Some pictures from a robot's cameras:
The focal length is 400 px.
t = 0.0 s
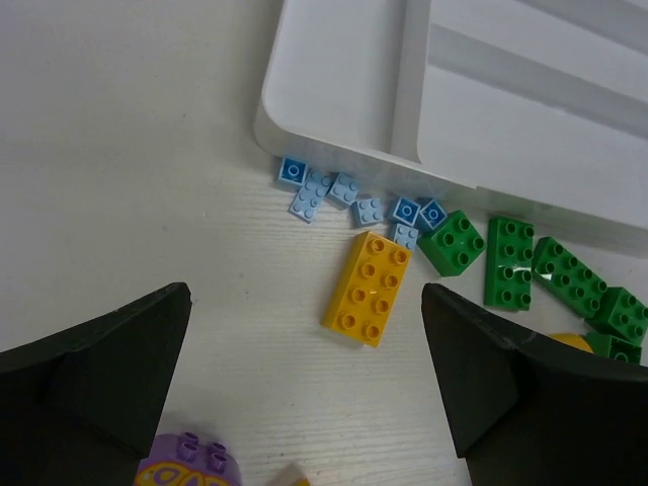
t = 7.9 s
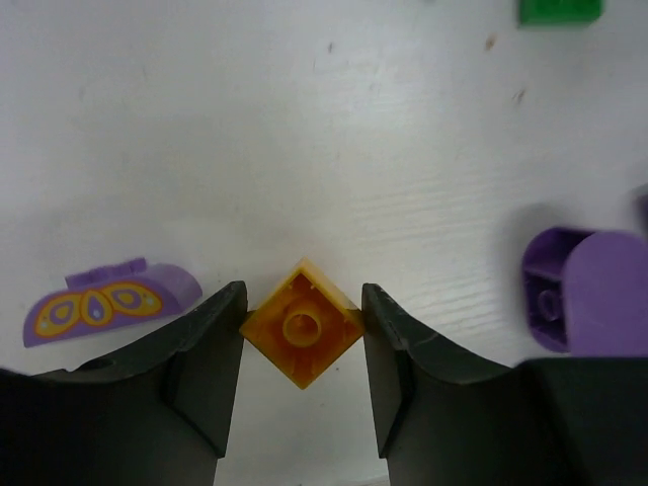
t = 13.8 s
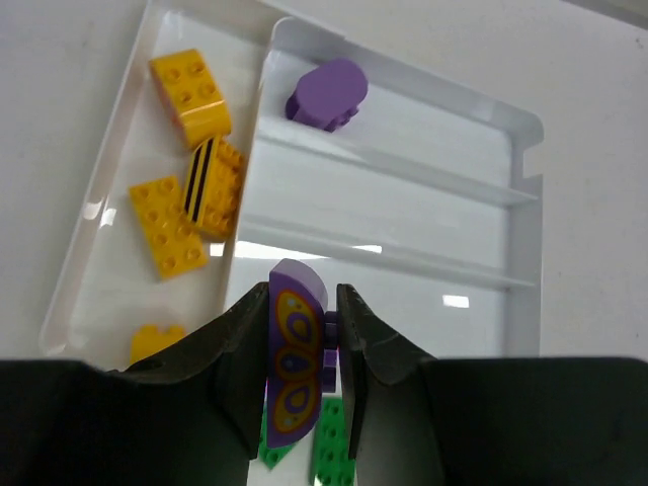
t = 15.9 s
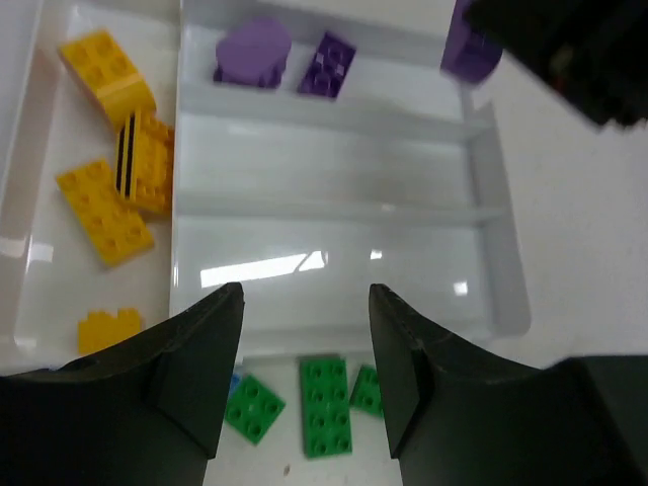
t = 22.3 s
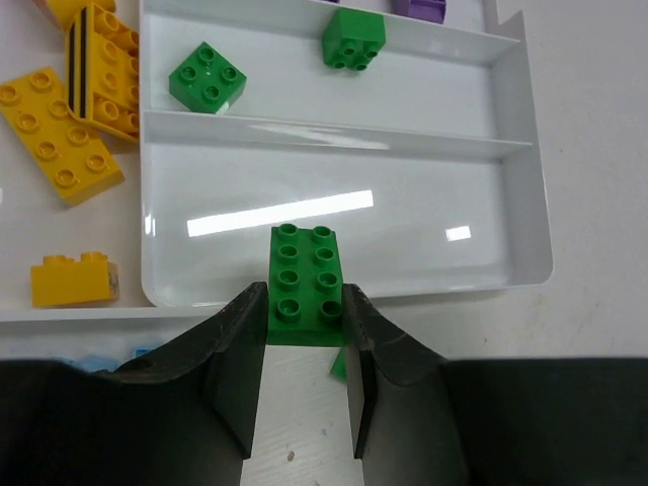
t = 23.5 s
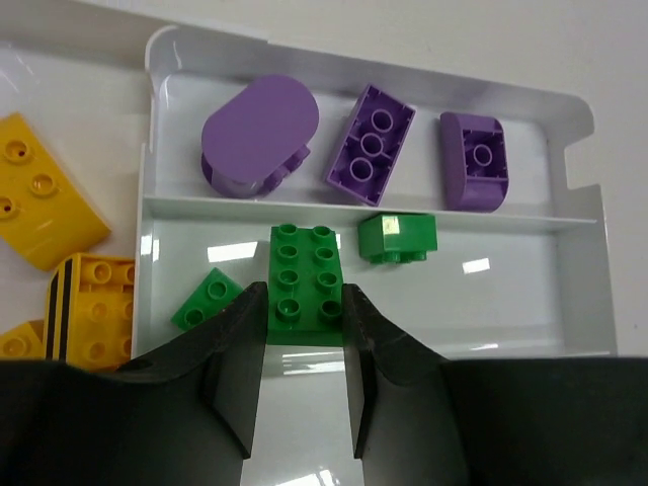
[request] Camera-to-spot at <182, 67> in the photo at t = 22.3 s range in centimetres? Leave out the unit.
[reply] 21.6
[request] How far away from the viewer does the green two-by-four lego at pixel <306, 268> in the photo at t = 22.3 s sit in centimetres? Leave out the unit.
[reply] 16.4
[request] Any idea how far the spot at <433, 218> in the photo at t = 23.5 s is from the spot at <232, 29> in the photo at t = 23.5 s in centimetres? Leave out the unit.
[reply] 13.5
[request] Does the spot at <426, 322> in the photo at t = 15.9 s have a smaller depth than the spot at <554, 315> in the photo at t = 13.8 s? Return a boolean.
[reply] True
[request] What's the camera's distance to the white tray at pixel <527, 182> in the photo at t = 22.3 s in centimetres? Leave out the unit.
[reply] 29.2
